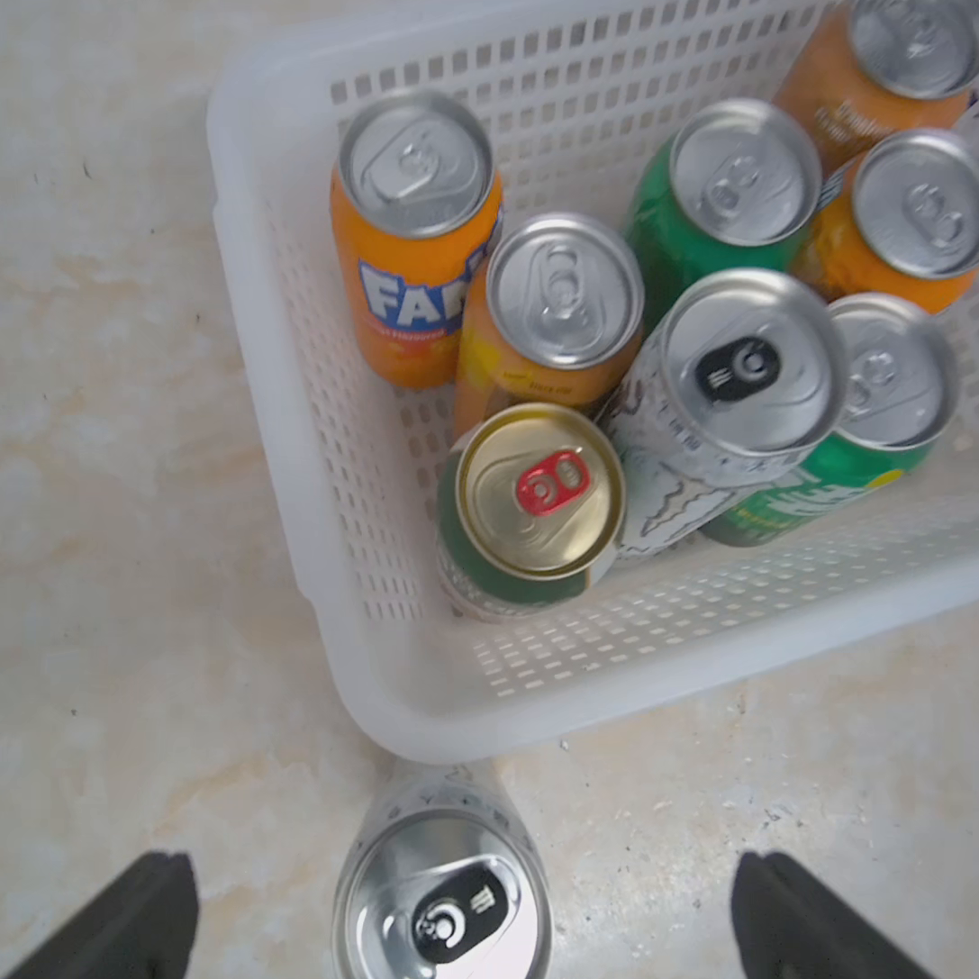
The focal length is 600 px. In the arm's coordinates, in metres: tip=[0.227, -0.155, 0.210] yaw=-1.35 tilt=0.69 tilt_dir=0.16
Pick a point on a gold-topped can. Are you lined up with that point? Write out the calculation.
Gold-topped can: pixel (530, 488)
Where the gripper would land if it went straight down: (426, 766)
Gap right in the image: about 0.032 m
Gap up in the image: about 0.077 m
Image right, in the arm's axes = (cos(yaw), sin(yaw)) = (cos(-1.35), sin(-1.35)) = (0.219, -0.976)
Image up, in the arm's axes = (-sin(yaw), cos(yaw)) = (0.976, 0.219)
Move = gap right * image right + gap up * image up = 0.032 * (0.219, -0.976) + 0.077 * (0.976, 0.219) = (0.082, -0.014) m
New position = tip + move = (0.227, -0.155) + (0.082, -0.014) = (0.309, -0.169) m
Distance to move = sqrt(0.082^2 + (-0.014)^2) = 0.083 m
Lined up (within 0.02 m)? 0.083 >= 0.02, so no
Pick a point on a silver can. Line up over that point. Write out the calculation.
Silver can: pixel (439, 897)
Where the gripper would land if it went straight down: (426, 766)
Gap right in the image: about 0.002 m
Gap up in the image: about -0.024 m
Image right, in the arm's axes = (cos(yaw), sin(yaw)) = (cos(-1.35), sin(-1.35)) = (0.219, -0.976)
Image up, in the arm's axes = (-sin(yaw), cos(yaw)) = (0.976, 0.219)
Move = gap right * image right + gap up * image up = 0.002 * (0.219, -0.976) + (-0.024) * (0.976, 0.219) = (-0.023, -0.007) m
New position = tip + move = (0.227, -0.155) + (-0.023, -0.007) = (0.204, -0.162) m
Distance to move = sqrt((-0.023)^2 + (-0.007)^2) = 0.024 m
Lined up before the move (within 0.02 m)? 0.024 >= 0.02, so no
